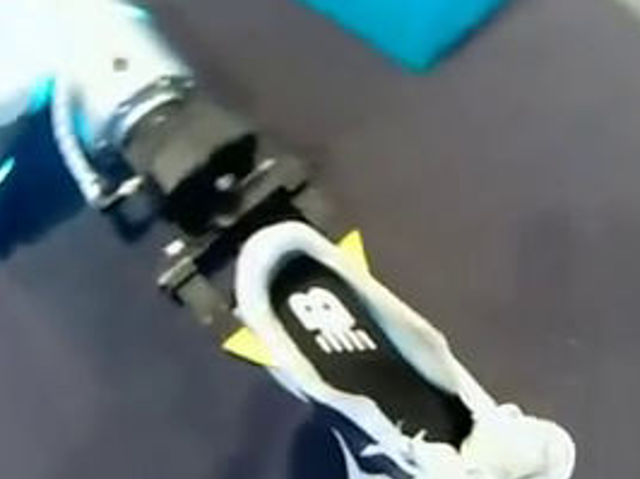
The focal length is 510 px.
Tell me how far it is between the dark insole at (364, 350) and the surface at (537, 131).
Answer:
About 27.3 centimetres.
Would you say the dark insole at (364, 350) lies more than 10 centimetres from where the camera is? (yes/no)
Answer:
Yes.
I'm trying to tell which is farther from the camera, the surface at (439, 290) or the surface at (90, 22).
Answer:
The surface at (439, 290).
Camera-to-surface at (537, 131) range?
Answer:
About 44.2 centimetres.
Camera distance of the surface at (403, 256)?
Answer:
About 39.6 centimetres.
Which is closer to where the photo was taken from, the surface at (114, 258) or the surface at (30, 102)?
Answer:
The surface at (30, 102).
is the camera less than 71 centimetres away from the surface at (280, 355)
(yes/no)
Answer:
Yes.
